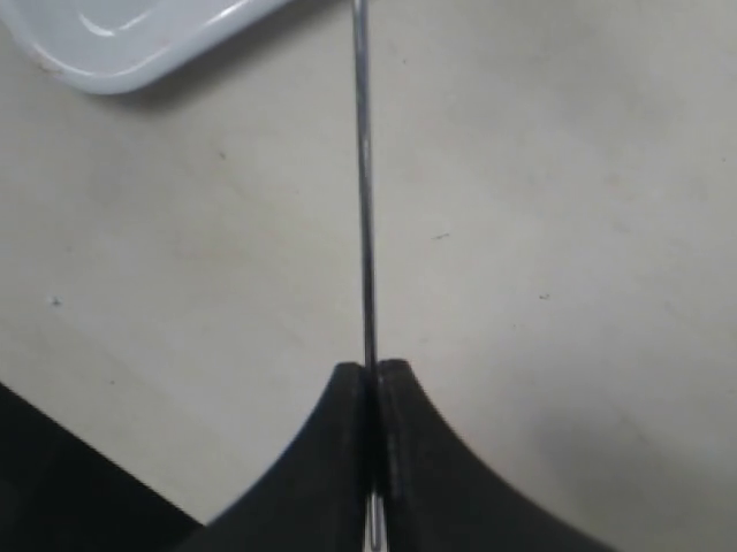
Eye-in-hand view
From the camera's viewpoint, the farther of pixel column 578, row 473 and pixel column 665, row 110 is pixel column 578, row 473.
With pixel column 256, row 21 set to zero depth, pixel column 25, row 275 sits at 4.6cm.
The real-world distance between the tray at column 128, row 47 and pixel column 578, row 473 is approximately 21.2cm.
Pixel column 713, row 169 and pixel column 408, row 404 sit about 13.3cm from each other.
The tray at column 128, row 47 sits 17.9cm from the camera.
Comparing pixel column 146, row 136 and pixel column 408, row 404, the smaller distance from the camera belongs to pixel column 408, row 404.
